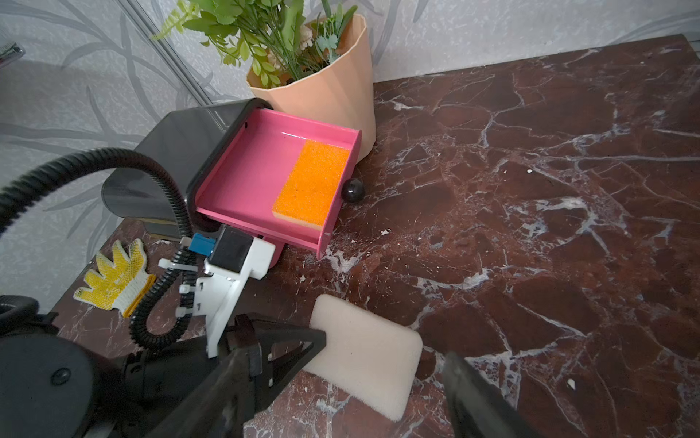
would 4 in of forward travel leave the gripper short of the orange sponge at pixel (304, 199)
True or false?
True

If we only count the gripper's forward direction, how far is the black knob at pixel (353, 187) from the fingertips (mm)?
Roughly 217 mm

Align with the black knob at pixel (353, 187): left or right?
Right

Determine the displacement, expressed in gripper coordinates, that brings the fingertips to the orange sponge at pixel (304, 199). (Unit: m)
Left 0.047 m, down 0.024 m, forward 0.214 m

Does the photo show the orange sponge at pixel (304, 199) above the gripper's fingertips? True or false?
True

